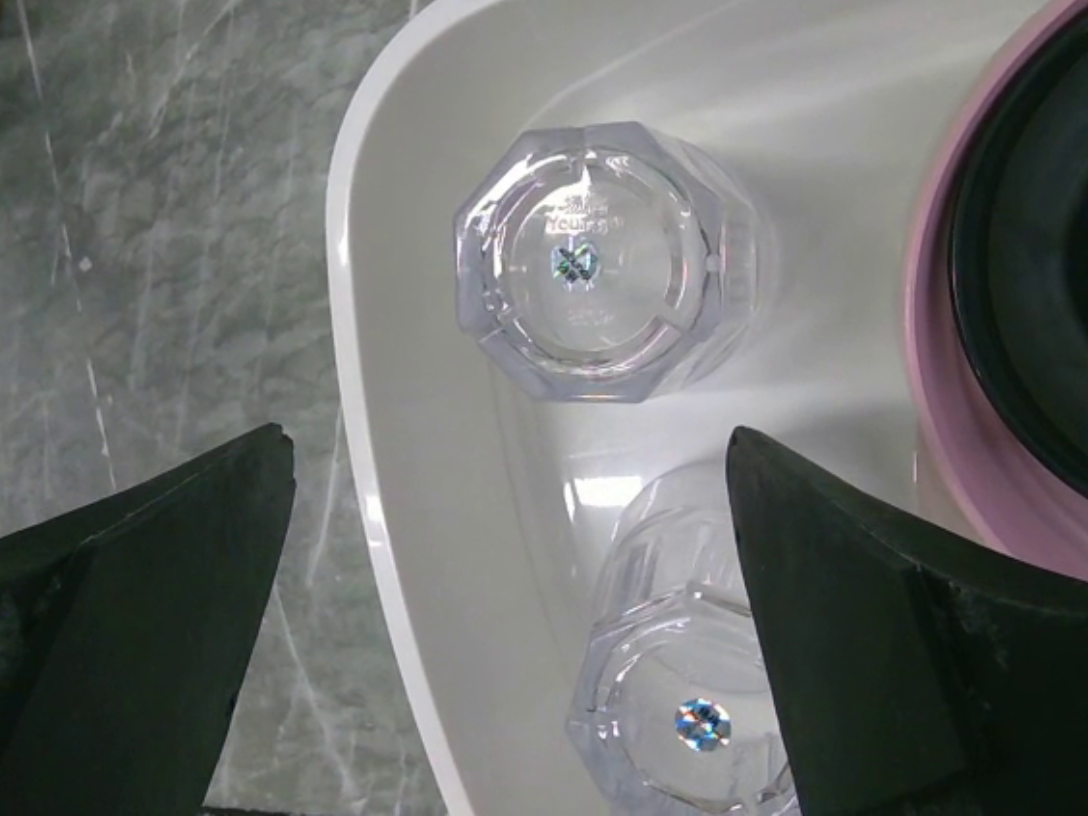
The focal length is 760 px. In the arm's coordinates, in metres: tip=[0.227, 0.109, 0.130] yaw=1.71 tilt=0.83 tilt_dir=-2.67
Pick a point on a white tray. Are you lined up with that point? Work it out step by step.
White tray: at (805, 33)
Where the gripper would land, going straight down: (558, 416)
Gap right in the image ≈ 0.050 m
Gap up in the image ≈ 0.104 m
Image right, in the arm's axes = (cos(yaw), sin(yaw)) = (cos(1.71), sin(1.71)) = (-0.139, 0.990)
Image up, in the arm's axes = (-sin(yaw), cos(yaw)) = (-0.990, -0.139)
Move = gap right × image right + gap up × image up = 0.050 × (-0.139, 0.990) + 0.104 × (-0.990, -0.139) = (-0.110, 0.035) m
Goal = tip + move = (0.227, 0.109) + (-0.110, 0.035) = (0.117, 0.144) m
Distance to move = √((-0.110)² + 0.035²) = 0.115 m
Lined up (within 0.02 m)? 0.115 ≥ 0.02, so no
